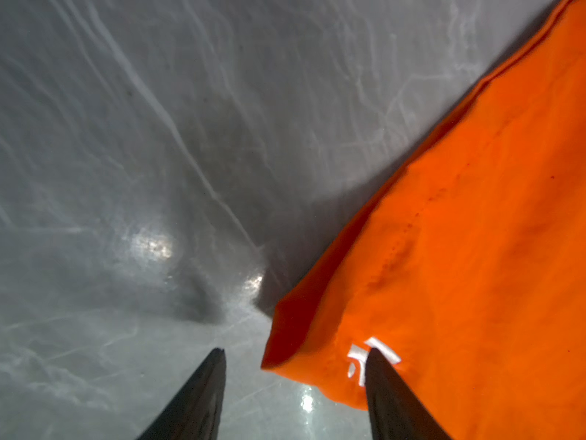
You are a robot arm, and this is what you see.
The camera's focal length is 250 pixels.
the depth at point column 76, row 144? Roughly is fine. Don't use digits. seventy-seven millimetres
Work out how far point column 323, row 89 is from the camera's viewpoint. Roughly is fine. Don't use digits. eighty-eight millimetres
How far does point column 73, row 158 lie from the point of view of this shot? Roughly is fine. Don't use digits. seventy-eight millimetres
What's the depth of point column 63, row 166 in this frame? Roughly is fine. Don't use digits. seventy-eight millimetres
Need depth of point column 216, row 48 from the camera. Roughly is fine. Don't use digits. seventy-seven millimetres
Can you tell how far point column 156, row 62 is from the camera? Roughly is fine. Don't use digits. seventy-five millimetres
How far is it from point column 323, row 89 over to point column 63, row 166? Roughly is fine. Don't use digits. eighty-eight millimetres
In this picture, how far from the camera is point column 306, row 407? Roughly is fine. Don't use digits. one hundred forty-two millimetres
